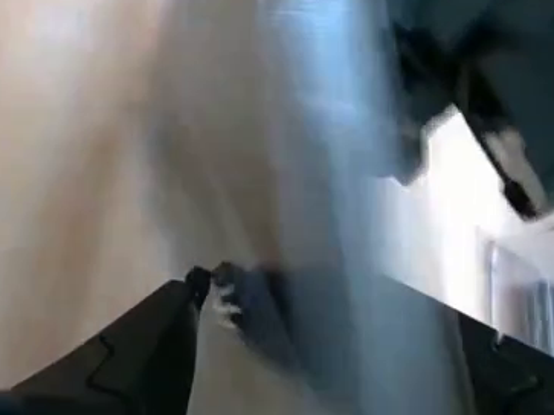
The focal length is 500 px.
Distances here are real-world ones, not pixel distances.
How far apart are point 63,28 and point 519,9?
13.9 centimetres

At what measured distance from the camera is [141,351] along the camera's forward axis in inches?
2.68

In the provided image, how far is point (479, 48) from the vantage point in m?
0.145

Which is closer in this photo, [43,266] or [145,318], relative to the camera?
[145,318]

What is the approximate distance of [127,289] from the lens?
0.163 metres

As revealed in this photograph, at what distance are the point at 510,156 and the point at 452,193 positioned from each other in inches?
9.97

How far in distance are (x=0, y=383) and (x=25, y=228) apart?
1.71 inches

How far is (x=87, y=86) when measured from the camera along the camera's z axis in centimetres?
16.4

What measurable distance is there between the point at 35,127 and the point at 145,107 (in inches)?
1.70

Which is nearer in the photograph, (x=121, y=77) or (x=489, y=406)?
(x=489, y=406)

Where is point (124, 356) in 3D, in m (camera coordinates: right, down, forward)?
(-0.021, 0.020, 0.066)

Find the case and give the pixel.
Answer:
(278,205)

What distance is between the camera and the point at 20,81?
0.476 ft

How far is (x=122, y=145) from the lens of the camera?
171 millimetres

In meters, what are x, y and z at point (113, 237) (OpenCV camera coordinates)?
(-0.055, 0.010, 0.163)

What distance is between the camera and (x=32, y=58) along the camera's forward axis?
14.9cm

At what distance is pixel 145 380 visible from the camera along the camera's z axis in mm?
64

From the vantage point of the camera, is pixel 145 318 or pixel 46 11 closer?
pixel 145 318
